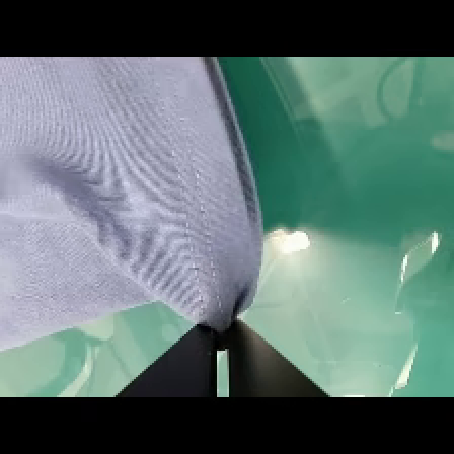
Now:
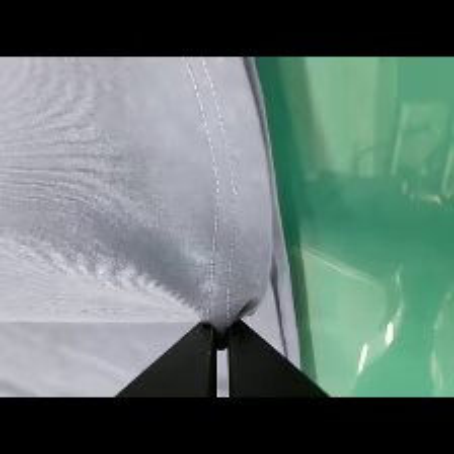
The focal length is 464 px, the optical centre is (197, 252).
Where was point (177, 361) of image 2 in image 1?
on the gripper
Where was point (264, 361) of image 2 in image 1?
on the gripper
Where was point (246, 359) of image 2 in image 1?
on the gripper
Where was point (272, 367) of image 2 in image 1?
on the gripper
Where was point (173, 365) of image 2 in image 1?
on the gripper
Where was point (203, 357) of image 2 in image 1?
on the gripper
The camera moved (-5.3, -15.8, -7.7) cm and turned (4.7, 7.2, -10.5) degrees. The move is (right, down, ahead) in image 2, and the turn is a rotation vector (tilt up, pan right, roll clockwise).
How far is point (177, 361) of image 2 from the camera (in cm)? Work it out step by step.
Same point in image 1: it moves with the camera, so can't triangulate
Depth ≈ 12.5 cm
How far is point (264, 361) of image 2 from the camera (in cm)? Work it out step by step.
Same point in image 1: it moves with the camera, so can't triangulate
Depth ≈ 12.3 cm
